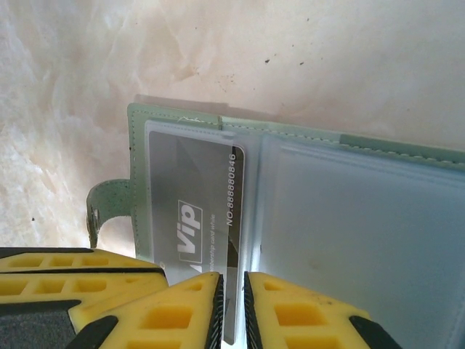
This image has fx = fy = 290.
<question>What is the forward (approach-axis) distance from the jaw tips to the grey credit card? Answer in centimetres. Just the number.</question>
<answer>4.1</answer>
<question>Need the left-right offset of the grey credit card wrt the fingertips. Answer in centimetres. Just the number. Count right as positive.</question>
<answer>-1.6</answer>
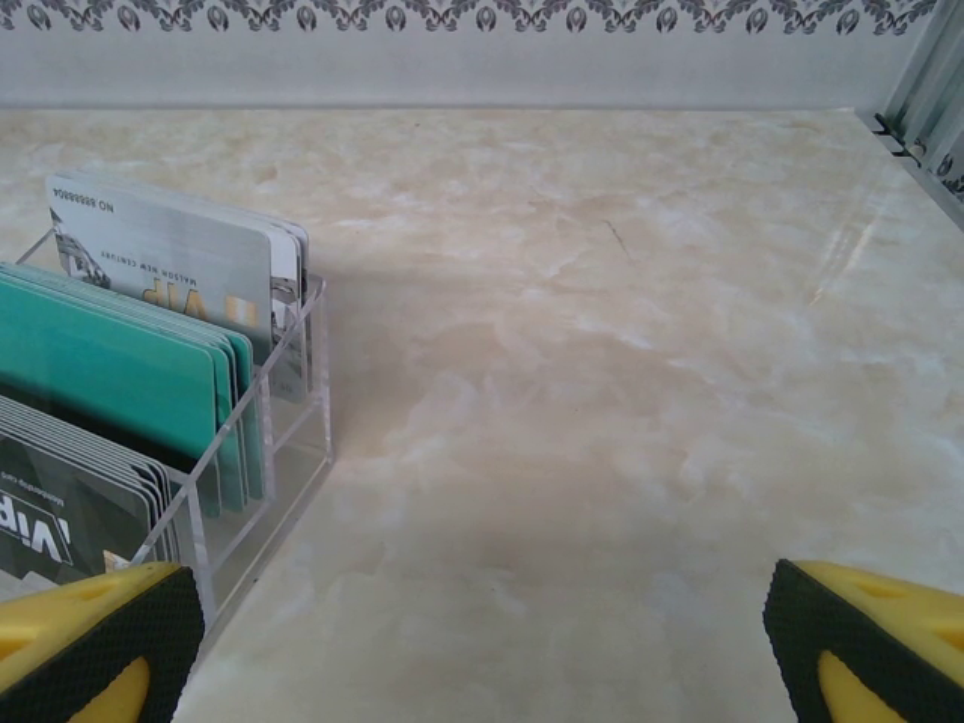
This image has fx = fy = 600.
<question>What is the forward (approach-axis) distance from the jaw tips to the card holder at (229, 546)? Answer in centimetres. Just the number.</question>
<answer>5.9</answer>
<question>Need the left-right offset of the card holder wrt the fingertips. Answer in centimetres. Just the number. Use signs: + is right.</question>
<answer>-7.1</answer>
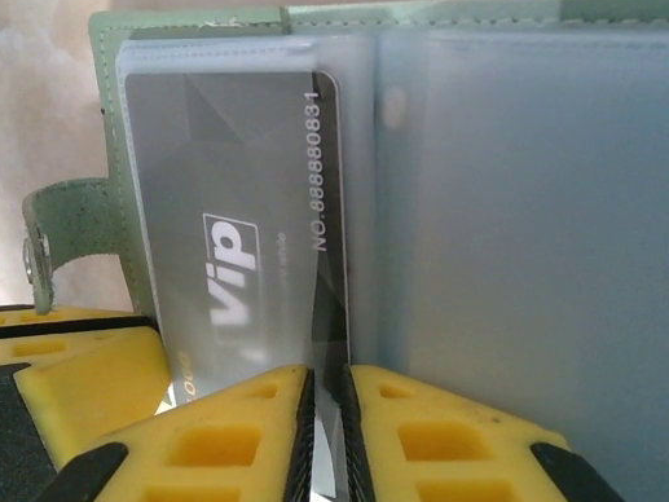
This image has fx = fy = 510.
<question>What is the forward (approach-axis) distance from the jaw tips to the grey credit card? Answer in centimetres. Just the number.</question>
<answer>1.7</answer>
<question>Need the left-right offset of the grey credit card wrt the fingertips. Answer in centimetres. Just the number. Count right as positive.</question>
<answer>-1.7</answer>
